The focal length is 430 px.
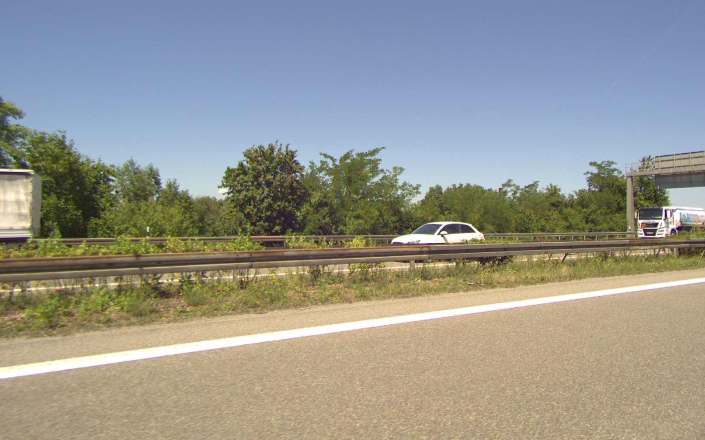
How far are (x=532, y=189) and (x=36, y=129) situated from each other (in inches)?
1786

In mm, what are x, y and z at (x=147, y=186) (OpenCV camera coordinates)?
(-14034, -2226, 29419)

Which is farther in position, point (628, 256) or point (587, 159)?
point (587, 159)

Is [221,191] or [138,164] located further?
[221,191]

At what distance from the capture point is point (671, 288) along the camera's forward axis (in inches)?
341

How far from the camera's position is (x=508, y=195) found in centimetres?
4322

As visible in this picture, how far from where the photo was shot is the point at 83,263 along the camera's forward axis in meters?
6.37

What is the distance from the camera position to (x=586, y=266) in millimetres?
11283

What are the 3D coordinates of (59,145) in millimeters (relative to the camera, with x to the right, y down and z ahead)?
(-17842, -4374, 26244)

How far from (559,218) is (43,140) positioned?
149 feet

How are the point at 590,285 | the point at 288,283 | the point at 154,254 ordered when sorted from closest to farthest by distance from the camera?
the point at 154,254
the point at 288,283
the point at 590,285

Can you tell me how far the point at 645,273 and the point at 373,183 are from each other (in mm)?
23318

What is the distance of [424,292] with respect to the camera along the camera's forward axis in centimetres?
793

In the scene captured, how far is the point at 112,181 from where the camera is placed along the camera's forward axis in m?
28.3

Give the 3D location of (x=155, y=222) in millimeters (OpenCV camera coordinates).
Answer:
(-12236, 163, 26806)

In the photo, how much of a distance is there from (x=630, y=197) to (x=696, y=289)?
5363 centimetres

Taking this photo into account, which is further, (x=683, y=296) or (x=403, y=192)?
(x=403, y=192)

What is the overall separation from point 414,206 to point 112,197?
22400 mm

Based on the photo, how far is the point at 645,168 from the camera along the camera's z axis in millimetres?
47407

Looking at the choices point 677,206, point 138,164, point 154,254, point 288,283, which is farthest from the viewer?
point 677,206

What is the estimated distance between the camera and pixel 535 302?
281 inches

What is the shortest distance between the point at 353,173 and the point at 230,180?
10066 millimetres

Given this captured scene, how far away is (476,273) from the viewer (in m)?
9.60
